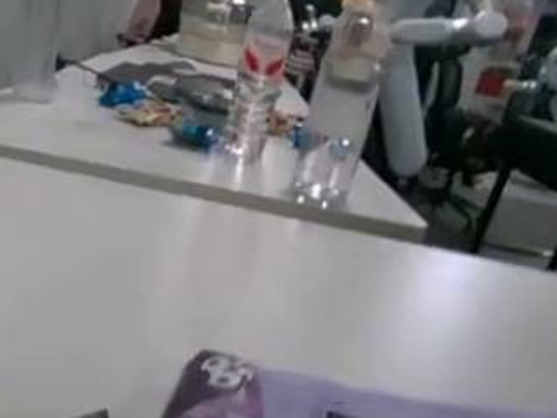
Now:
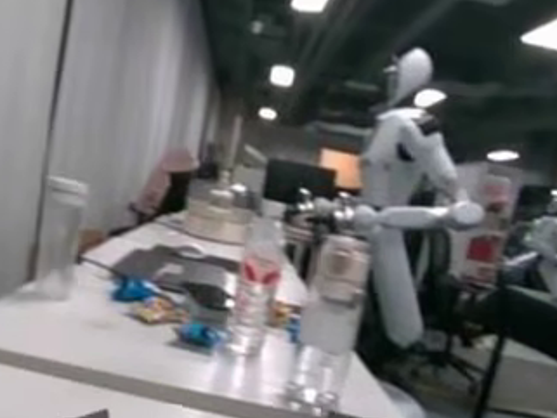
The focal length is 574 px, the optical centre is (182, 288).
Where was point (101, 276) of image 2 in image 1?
[87, 84]
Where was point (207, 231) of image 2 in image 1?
[201, 52]
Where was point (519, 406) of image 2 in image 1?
[513, 242]
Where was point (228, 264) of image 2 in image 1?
[224, 81]
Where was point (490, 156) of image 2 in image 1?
out of view
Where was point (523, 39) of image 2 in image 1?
out of view
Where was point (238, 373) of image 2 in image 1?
[238, 171]
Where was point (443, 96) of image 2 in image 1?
out of view
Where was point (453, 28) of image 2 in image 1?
out of view
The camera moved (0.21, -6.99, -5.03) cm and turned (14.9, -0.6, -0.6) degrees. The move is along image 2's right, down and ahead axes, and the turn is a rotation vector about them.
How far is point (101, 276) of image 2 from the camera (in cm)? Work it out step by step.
In image 1: (87, 84)
Lens distortion: small
With the camera's turn undone = (87, 84) rotated by (-14.9, 0.6, 0.6) degrees = (99, 240)
Parallax in y = 240 - 276 = -36 px
Pixels from centre = 240 - 288 = -48 px
Depth = (focal length × move down - pixels from centre × move ahead) / parallax = (574 × (-6.99) - (-48) × (-5.03)) / (-36) = (-4012.26 - 241.44) / (-36) = -4253.7 / (-36) = 118.2 cm
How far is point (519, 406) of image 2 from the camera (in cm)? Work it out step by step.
In image 1: (513, 242)
Lens distortion: small
With the camera's turn undone = (513, 242) rotated by (-14.9, 0.6, 0.6) degrees = (525, 396)
Parallax in y = 396 - 406 = -10 px
Pixels from centre = 396 - 288 = 108 px
Depth = (focal length × move down - pixels from centre × move ahead) / parallax = (574 × (-6.99) - 108 × (-5.03)) / (-10) = (-4012.26 - (-543.24)) / (-10) = -3469.02 / (-10) = 346.9 cm
